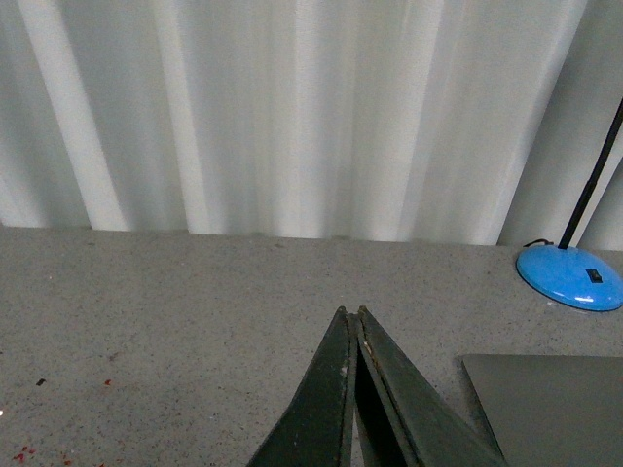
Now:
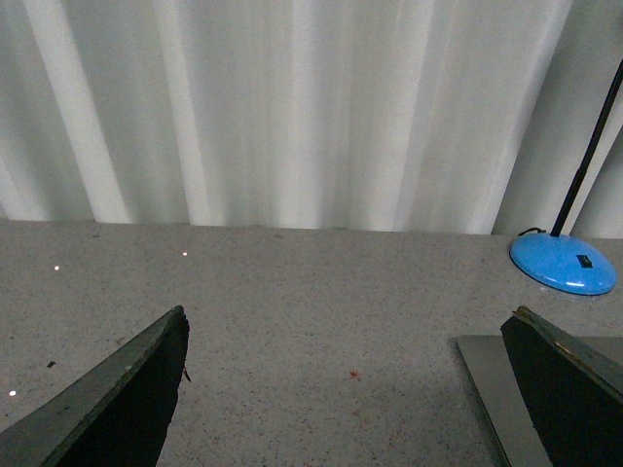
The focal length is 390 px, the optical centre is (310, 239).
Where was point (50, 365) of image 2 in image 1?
[39, 383]
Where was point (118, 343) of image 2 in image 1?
[111, 360]
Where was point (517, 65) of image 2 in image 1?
[527, 73]
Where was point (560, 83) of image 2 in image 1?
[570, 91]
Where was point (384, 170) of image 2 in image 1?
[389, 179]
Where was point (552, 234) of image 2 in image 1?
[560, 247]
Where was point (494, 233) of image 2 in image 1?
[499, 245]
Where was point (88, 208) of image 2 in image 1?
[84, 214]
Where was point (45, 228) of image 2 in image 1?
[39, 235]
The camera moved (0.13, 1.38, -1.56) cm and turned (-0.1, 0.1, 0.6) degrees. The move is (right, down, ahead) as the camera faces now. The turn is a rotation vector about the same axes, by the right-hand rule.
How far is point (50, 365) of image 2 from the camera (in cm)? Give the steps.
In image 1: (39, 383)
Lens distortion: small
Without the rotation = (39, 383) rotated by (0.1, -0.1, -0.6) degrees = (40, 385)
Parallax in y = 385 − 365 = 20 px
Pixels from centre = 385 − 239 = 146 px
Depth = (focal length × move down − pixels from centre × move ahead) ÷ parallax = (390 × 1.38 − 146 × (-1.56)) ÷ 20 = (538.2 − (-227.76)) ÷ 20 = 765.96 ÷ 20 = 38.3 cm
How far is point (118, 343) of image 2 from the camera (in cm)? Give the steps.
In image 1: (111, 360)
Lens distortion: small
Without the rotation = (111, 360) rotated by (0.1, -0.1, -0.6) degrees = (112, 361)
Parallax in y = 361 − 343 = 18 px
Pixels from centre = 361 − 239 = 122 px
Depth = (focal length × move down − pixels from centre × move ahead) ÷ parallax = (390 × 1.38 − 122 × (-1.56)) ÷ 18 = (538.2 − (-190.32)) ÷ 18 = 728.52 ÷ 18 = 40.5 cm
